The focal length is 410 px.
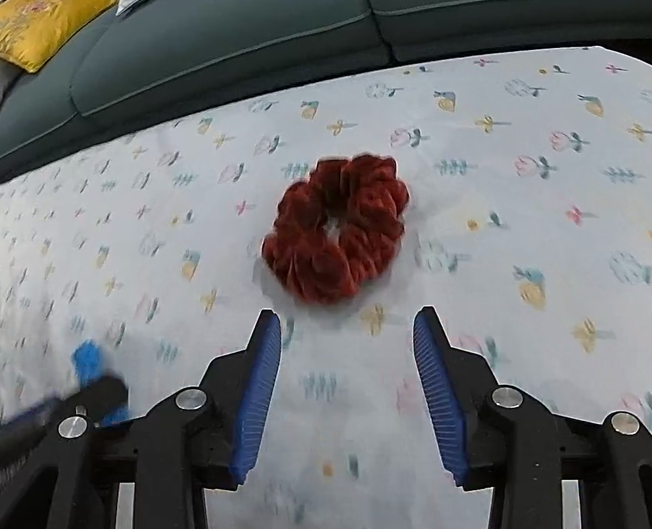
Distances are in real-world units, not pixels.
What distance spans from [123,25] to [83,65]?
13.9 centimetres

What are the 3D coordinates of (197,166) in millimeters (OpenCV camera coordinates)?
(-98, -73, 293)

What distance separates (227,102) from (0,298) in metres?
0.570

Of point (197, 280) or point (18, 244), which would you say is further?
point (18, 244)

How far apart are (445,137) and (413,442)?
0.169 meters

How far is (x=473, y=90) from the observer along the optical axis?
0.778ft

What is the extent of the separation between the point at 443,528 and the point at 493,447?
0.098 metres

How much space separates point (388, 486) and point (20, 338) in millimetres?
316

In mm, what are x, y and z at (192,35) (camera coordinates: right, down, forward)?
(-250, -409, 630)

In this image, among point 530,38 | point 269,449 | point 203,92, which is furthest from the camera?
point 203,92

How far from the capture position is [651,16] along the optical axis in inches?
17.58

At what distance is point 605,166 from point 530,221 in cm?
5.9

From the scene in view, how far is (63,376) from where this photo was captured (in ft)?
0.791

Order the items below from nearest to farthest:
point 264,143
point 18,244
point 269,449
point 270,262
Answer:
1. point 269,449
2. point 270,262
3. point 264,143
4. point 18,244

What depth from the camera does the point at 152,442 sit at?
0.069 metres

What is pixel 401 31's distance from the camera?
58.2cm

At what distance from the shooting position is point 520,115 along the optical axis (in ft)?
0.706

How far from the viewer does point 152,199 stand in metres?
0.294

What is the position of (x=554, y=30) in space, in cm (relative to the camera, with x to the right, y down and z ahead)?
(39.7, -39.9, 54.1)

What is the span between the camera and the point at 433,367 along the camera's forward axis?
0.328ft

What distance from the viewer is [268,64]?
0.650 meters

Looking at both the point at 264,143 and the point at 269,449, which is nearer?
the point at 269,449

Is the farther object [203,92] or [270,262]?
[203,92]
